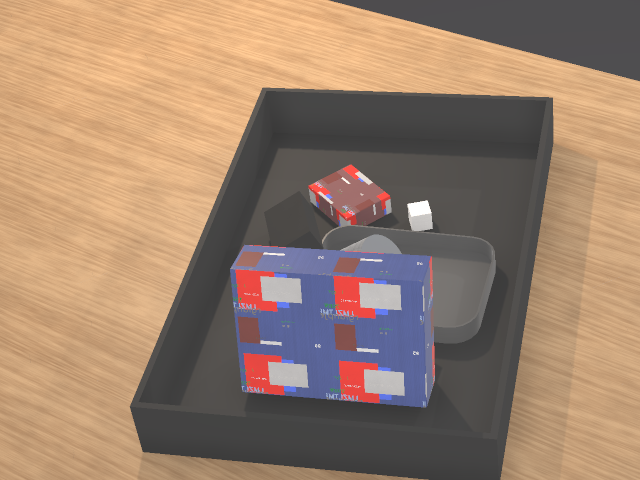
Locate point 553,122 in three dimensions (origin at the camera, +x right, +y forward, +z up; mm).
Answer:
(322, 2004, 162)

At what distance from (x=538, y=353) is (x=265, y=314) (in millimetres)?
325

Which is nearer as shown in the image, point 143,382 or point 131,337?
point 143,382

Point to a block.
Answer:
(293, 224)

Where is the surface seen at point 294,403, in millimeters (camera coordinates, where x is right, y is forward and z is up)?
(-29, 1655, -186)

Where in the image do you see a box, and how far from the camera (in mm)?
[335, 324], 1586 mm

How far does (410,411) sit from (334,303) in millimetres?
159

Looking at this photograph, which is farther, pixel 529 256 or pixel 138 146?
pixel 138 146

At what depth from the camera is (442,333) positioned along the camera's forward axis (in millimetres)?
1691

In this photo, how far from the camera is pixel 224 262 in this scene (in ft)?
6.082

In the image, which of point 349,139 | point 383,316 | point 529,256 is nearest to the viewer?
point 383,316

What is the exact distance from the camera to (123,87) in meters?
2.189

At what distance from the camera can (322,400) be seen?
165.3cm

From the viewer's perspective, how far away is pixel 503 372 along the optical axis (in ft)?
5.107

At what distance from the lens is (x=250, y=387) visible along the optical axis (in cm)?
165.4

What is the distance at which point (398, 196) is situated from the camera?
75.41 inches

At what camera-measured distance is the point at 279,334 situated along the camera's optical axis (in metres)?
1.610

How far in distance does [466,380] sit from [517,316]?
3.81 inches

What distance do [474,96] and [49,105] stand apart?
65.4 cm
